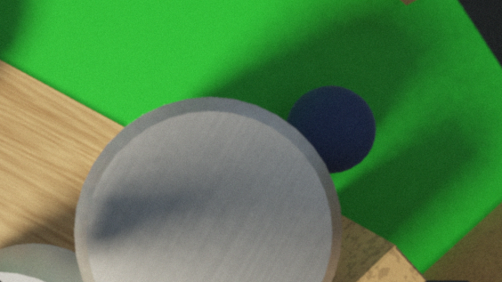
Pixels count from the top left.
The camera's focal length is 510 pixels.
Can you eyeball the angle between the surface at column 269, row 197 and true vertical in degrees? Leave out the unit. 90
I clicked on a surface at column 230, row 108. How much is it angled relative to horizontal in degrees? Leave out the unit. 44
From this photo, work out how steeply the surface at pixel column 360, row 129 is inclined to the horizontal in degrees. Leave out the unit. 23
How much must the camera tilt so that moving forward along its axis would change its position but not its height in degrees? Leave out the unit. 83
